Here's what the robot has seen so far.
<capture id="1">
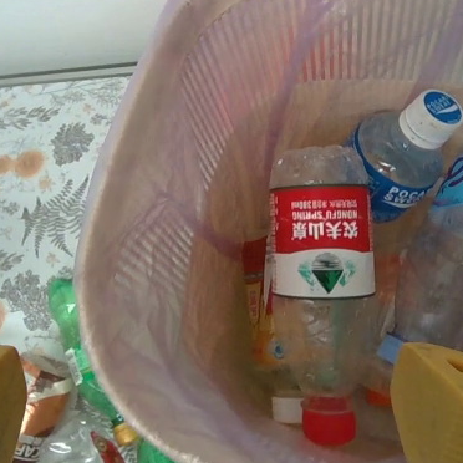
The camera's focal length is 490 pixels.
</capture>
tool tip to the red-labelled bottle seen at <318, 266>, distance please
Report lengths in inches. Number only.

7.7

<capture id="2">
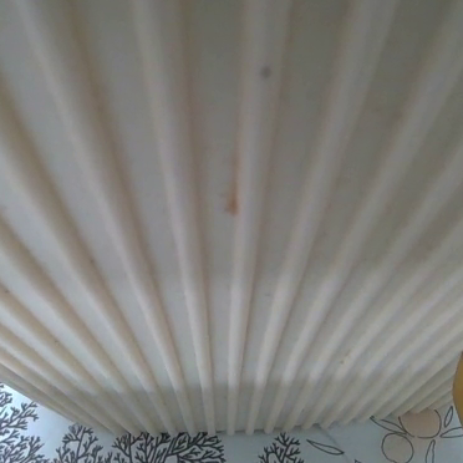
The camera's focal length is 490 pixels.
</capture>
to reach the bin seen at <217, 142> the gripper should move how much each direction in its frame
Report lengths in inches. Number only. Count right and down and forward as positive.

+0.0, -2.1, -0.8

